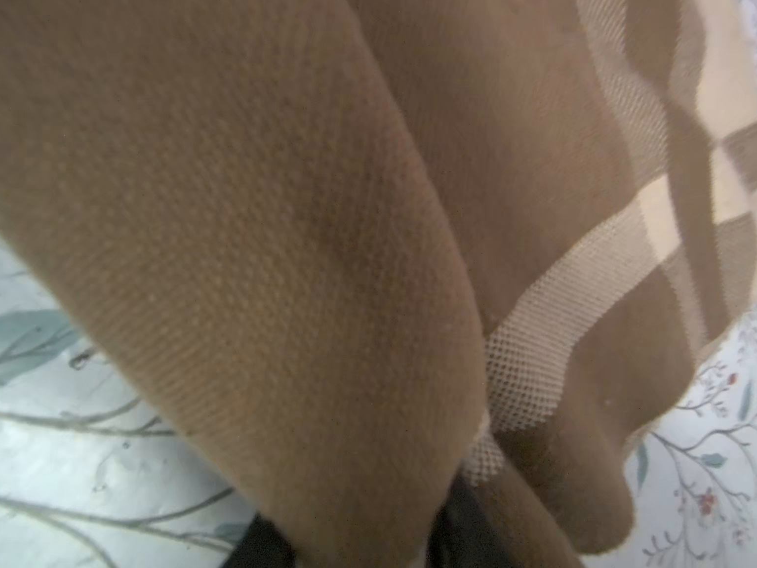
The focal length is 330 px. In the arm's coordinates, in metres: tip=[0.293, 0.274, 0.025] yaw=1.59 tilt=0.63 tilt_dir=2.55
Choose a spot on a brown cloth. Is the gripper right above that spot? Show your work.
Brown cloth: pixel (534, 161)
Where the gripper would land: (358, 445)
Error right in the picture: about 0.053 m
Error up in the picture: about 0.085 m
Picture right, in the arm's axes = (cos(yaw), sin(yaw)) = (cos(1.59), sin(1.59)) = (-0.019, 1.000)
Picture up, in the arm's axes = (-sin(yaw), cos(yaw)) = (-1.000, -0.019)
Move = error right * picture right + error up * picture up = 0.053 * (-0.019, 1.000) + 0.085 * (-1.000, -0.019) = (-0.086, 0.051) m
New position = tip + move = (0.293, 0.274) + (-0.086, 0.051) = (0.207, 0.325) m
Length of the move = sqrt((-0.086)^2 + 0.051^2) = 0.100 m
Lined up (within 0.02 m)? 0.100 >= 0.02, so no
